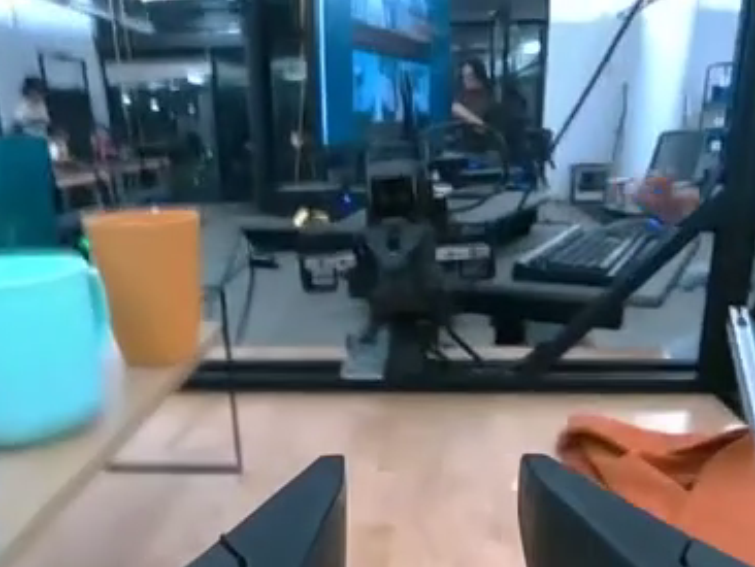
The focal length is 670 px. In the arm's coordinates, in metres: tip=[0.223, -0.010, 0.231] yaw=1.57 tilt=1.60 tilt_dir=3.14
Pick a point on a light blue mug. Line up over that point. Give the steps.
Light blue mug: pixel (13, 306)
Spot straight below the gripper: below the picture
Error right in the picture: about -0.183 m
Error up in the picture: about 0.214 m
Picture right, in the arm's axes = (cos(yaw), sin(yaw)) = (cos(1.57), sin(1.57)) = (0.001, 1.000)
Picture up, in the arm's axes = (-sin(yaw), cos(yaw)) = (-1.000, 0.001)
Move = error right * picture right + error up * picture up = -0.183 * (0.001, 1.000) + 0.214 * (-1.000, 0.001) = (-0.214, -0.183) m
Goal = tip + move = (0.223, -0.010) + (-0.214, -0.183) = (0.009, -0.193) m
Distance to move = sqrt((-0.214)^2 + (-0.183)^2) = 0.282 m
Already lined up (within 0.02 m)? 0.282 >= 0.02, so no
